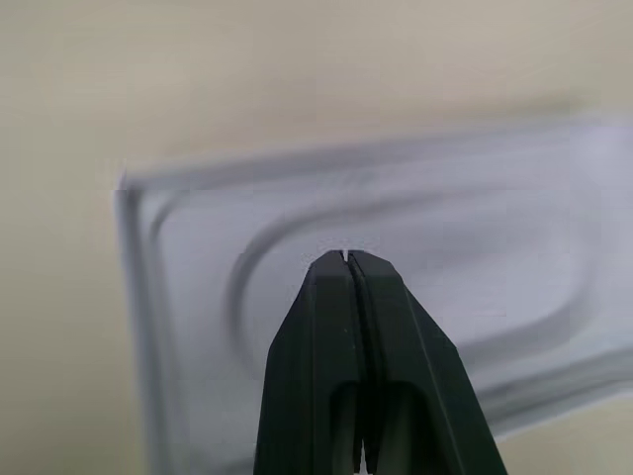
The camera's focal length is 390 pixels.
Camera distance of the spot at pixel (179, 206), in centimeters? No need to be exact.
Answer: 12 cm
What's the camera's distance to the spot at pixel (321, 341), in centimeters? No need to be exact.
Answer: 6 cm
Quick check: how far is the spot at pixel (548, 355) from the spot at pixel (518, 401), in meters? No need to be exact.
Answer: 0.02 m
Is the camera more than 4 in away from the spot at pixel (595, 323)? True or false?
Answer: True
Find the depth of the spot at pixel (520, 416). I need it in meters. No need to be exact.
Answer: 0.12 m
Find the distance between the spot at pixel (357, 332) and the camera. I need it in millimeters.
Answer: 67 mm
